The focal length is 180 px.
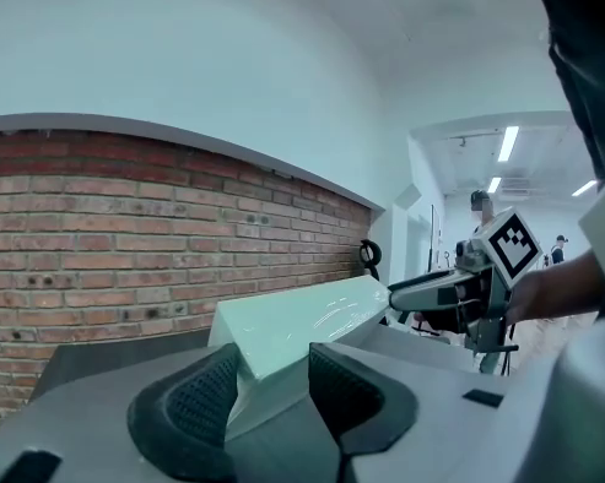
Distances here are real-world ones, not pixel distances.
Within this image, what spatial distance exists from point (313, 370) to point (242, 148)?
2.204ft

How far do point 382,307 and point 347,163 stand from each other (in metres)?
1.035

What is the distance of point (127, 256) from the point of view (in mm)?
419

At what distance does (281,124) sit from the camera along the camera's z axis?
0.691 m

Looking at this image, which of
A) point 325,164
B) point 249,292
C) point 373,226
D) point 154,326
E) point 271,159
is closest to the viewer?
point 154,326

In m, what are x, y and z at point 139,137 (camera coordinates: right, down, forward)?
(-0.518, -0.358, 0.426)

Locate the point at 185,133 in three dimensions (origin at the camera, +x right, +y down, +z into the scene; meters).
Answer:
(-0.335, -0.335, 0.446)

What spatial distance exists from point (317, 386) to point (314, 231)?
3.216 ft

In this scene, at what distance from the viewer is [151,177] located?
0.470 metres

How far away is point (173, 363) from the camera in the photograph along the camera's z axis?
0.185 feet

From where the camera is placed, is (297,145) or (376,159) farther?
(376,159)

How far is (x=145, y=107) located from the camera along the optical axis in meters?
0.338

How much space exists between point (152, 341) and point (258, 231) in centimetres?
58.9

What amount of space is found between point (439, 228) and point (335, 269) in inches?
121.64

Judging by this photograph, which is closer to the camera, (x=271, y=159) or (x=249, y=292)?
(x=271, y=159)

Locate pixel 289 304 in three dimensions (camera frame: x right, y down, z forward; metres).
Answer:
(-0.009, 0.043, 0.122)

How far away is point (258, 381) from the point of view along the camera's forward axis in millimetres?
80

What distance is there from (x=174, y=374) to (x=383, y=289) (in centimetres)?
21.3

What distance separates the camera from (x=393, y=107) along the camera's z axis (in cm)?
151.2

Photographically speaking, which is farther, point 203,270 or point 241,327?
point 203,270

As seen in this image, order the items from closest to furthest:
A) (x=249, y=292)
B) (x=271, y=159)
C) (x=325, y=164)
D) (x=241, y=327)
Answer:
1. (x=241, y=327)
2. (x=271, y=159)
3. (x=249, y=292)
4. (x=325, y=164)

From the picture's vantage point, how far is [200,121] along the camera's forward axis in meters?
0.460

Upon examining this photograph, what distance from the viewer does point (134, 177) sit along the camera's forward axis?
43.0 centimetres
